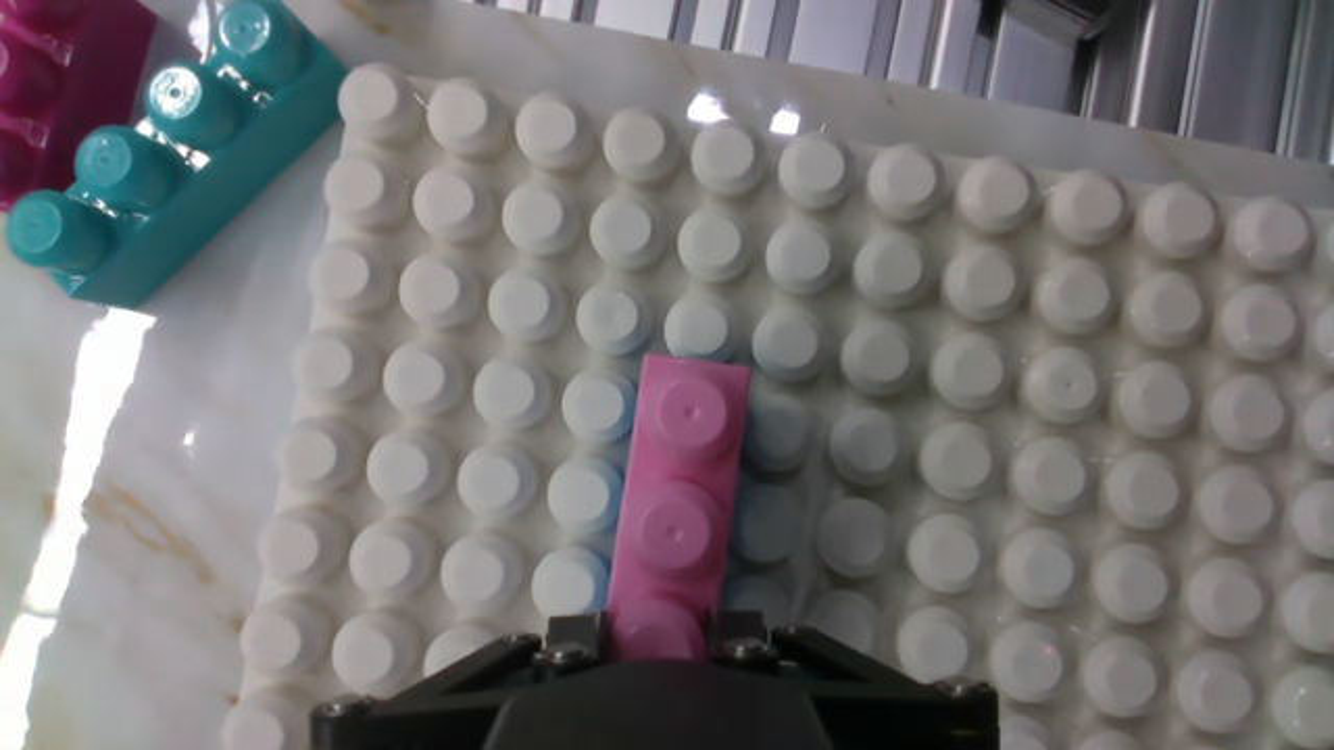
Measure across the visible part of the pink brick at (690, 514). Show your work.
True span: about 3.1 cm
Edge pixels: (621, 504), (730, 520)
Span in pixels = sqrt((730 - 621)^2 + (520 - 504)^2) = 110 px
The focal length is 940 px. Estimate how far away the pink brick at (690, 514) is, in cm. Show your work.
Distance = focal length * true span / span in pixels = 940 * 3.1 / 110 = 26.5 cm
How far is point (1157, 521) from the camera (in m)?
0.321
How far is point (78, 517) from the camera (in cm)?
36.3
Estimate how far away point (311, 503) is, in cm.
33.0
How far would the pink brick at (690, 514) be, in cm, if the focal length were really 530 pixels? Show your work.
Distance = focal length * true span / span in pixels = 530 * 3.1 / 110 = 14.9 cm
